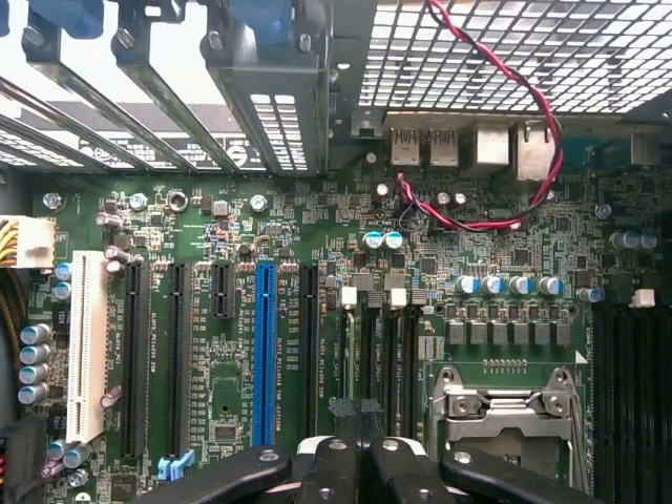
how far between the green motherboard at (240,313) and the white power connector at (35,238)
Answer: Looks like 9.8 centimeters.
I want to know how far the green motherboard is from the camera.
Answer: 20.1 centimeters, roughly.
